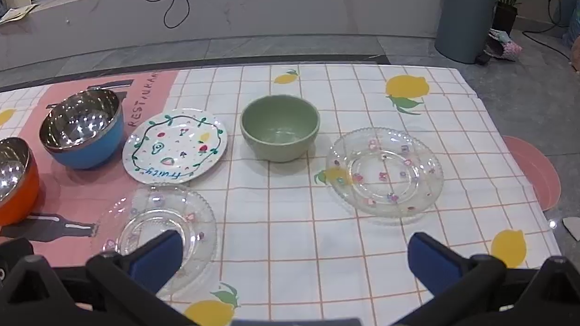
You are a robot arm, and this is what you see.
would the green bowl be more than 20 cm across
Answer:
No
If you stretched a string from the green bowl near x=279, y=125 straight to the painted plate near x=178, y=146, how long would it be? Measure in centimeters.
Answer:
14.2
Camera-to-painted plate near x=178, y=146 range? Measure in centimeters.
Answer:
46.2
